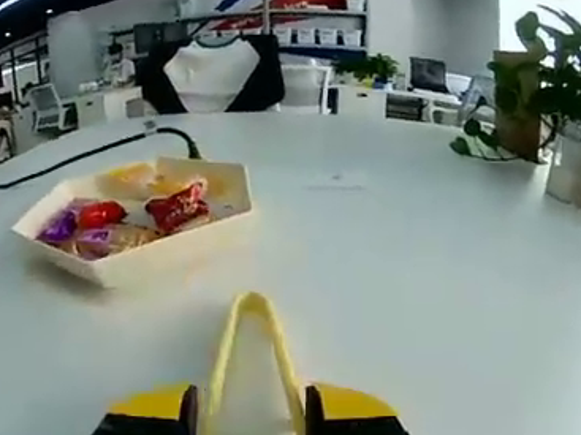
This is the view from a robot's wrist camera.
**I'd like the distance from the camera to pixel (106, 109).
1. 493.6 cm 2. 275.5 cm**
2

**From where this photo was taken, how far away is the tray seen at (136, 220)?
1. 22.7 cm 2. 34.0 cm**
1

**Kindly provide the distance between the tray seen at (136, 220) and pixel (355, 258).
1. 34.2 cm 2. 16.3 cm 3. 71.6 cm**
2

